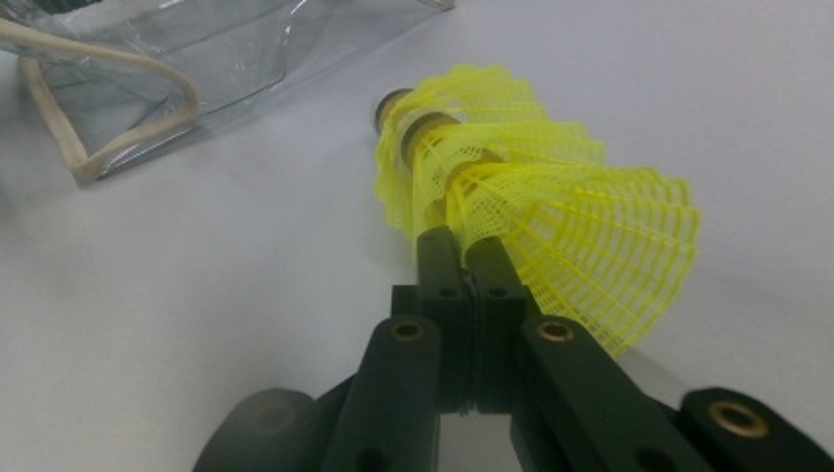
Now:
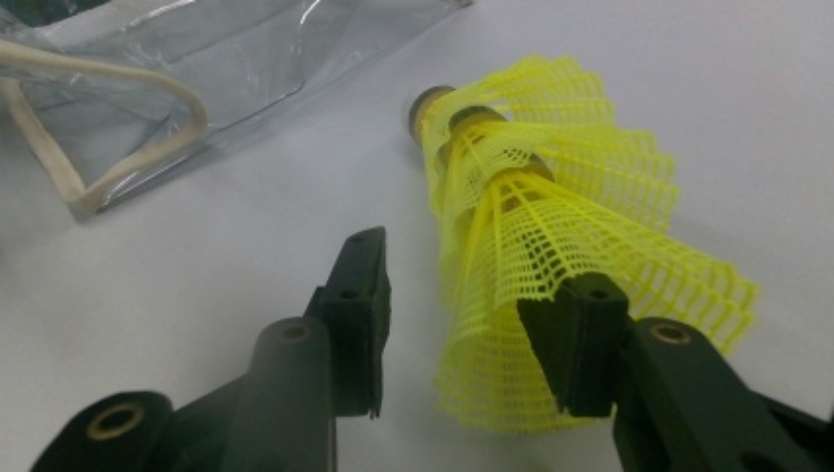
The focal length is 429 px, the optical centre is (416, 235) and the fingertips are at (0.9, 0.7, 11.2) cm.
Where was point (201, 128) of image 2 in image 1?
[193, 110]
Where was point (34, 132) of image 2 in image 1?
[48, 107]
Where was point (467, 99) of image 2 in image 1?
[424, 102]
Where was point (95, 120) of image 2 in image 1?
[102, 99]
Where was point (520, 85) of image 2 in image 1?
[466, 90]
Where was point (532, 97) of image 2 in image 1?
[478, 100]
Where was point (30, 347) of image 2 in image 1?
[33, 288]
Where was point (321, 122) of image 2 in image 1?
[298, 111]
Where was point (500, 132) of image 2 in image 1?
[456, 134]
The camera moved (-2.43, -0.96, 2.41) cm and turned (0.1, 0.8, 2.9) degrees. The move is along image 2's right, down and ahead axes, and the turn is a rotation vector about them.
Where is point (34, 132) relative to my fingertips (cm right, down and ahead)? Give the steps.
Same point in image 1: (48, 107)
Lens distortion: small
With the camera's turn undone = (48, 107) rotated by (-0.1, -0.8, -2.9) degrees = (32, 125)
Shift in y = 125 − 132 = -7 px, too small to triangulate
Depth ≈ 22.2 cm
Right of the camera ≈ -20.0 cm
Down from the camera ≈ -5.4 cm
From the fingertips = (right, down, depth) − fingertips = (-20.0, -5.4, 22.2) − (0.9, 0.7, 11.2) = (-20.9, -6.1, 11.0) cm
Would closing now pinch that exact spot? no
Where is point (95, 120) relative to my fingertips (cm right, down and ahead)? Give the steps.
Same point in image 1: (102, 99)
Lens distortion: small
With the camera's turn undone = (102, 99) rotated by (-0.1, -0.8, -2.9) degrees = (86, 115)
Shift in x = 86 − 95 = -9 px, too small to triangulate
Depth ≈ 23.7 cm
Right of the camera ≈ -18.0 cm
Down from the camera ≈ -6.4 cm
From the fingertips = (right, down, depth) − fingertips = (-18.0, -6.4, 23.7) − (0.9, 0.7, 11.2) = (-18.9, -7.1, 12.5) cm
Would closing now pinch that exact spot? no
